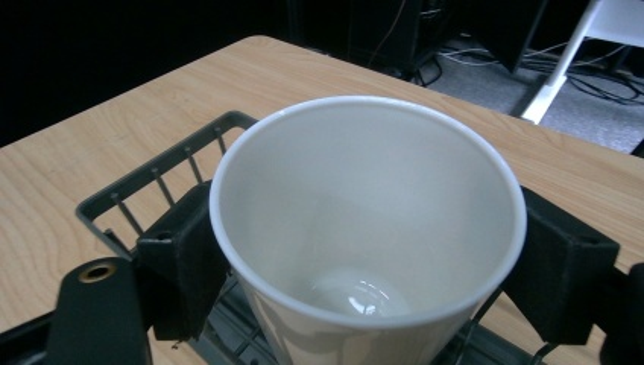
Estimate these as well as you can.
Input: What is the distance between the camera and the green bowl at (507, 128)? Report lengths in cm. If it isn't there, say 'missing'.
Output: missing
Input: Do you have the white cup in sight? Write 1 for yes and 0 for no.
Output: 1
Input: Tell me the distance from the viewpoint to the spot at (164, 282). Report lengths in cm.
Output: 6.6
